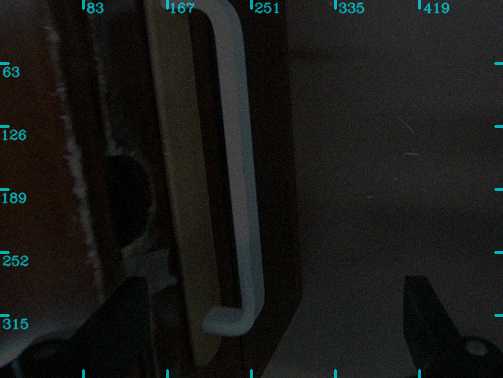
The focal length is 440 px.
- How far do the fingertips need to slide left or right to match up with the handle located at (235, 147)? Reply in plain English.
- Something like 18 millimeters left.
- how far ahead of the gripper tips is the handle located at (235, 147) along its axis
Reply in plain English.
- Estimated 24 millimeters.
